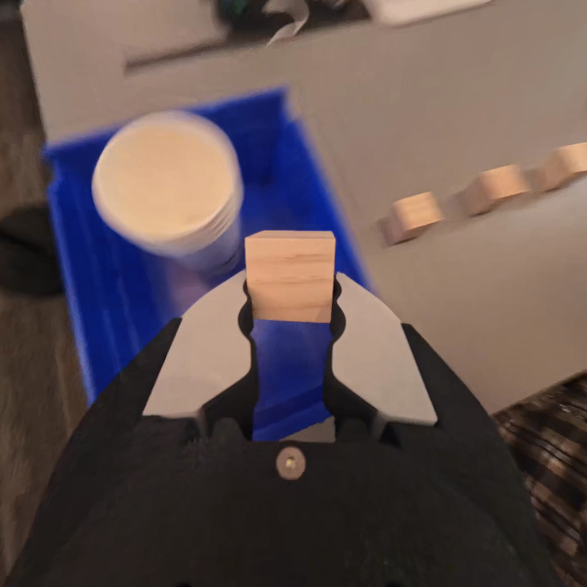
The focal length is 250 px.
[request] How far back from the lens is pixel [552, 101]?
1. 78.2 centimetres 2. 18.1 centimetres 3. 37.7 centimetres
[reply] 3.
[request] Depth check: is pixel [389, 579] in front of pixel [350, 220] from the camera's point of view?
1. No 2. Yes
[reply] 2.
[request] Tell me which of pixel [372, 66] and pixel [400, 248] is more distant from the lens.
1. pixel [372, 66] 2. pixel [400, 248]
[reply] 1.
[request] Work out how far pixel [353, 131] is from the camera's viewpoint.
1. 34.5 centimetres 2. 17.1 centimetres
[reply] 1.
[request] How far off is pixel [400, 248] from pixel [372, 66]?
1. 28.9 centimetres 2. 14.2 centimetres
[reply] 1.
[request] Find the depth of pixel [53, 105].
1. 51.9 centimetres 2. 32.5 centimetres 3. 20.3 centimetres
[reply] 2.
